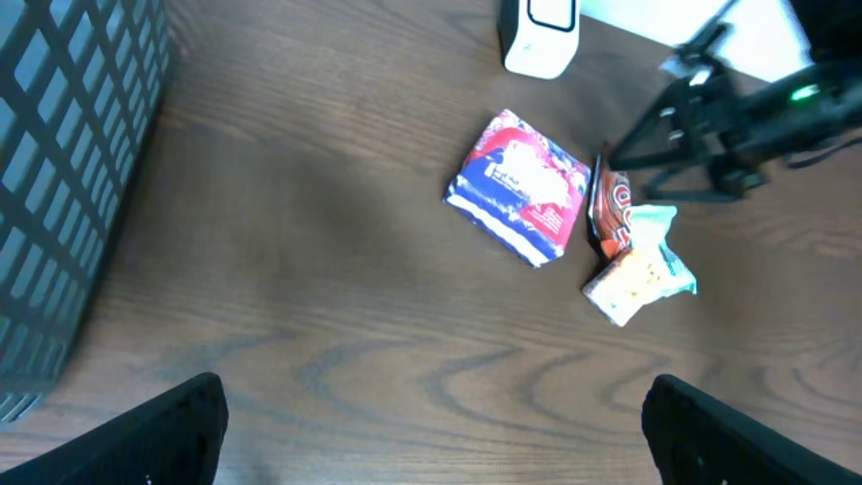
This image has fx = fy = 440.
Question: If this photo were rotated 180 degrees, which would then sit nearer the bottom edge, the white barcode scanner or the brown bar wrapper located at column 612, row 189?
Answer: the white barcode scanner

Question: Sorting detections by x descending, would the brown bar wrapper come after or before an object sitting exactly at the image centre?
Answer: before

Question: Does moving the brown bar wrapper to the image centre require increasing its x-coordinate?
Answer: no

